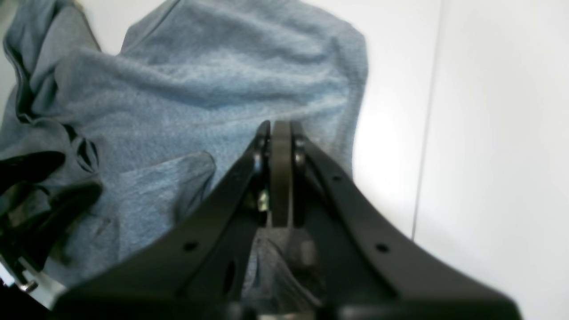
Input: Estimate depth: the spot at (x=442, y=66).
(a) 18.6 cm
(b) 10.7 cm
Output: a
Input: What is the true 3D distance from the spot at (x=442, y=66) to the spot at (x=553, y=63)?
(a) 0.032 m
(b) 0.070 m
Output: b
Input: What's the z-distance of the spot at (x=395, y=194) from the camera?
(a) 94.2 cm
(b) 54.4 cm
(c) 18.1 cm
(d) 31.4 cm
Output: c
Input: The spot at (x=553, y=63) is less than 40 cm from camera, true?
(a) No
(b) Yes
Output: b
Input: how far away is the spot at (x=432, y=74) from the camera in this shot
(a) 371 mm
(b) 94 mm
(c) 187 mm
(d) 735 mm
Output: c
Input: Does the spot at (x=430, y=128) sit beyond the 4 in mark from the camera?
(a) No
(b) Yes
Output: b
